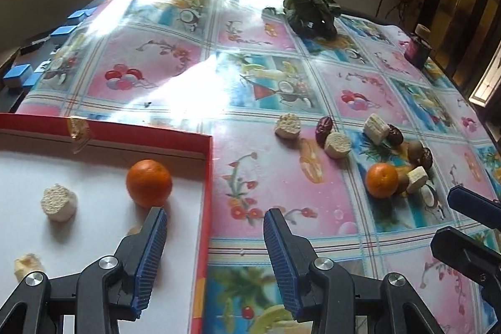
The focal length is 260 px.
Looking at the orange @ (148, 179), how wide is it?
The breadth of the orange @ (148, 179) is about 1.3in.

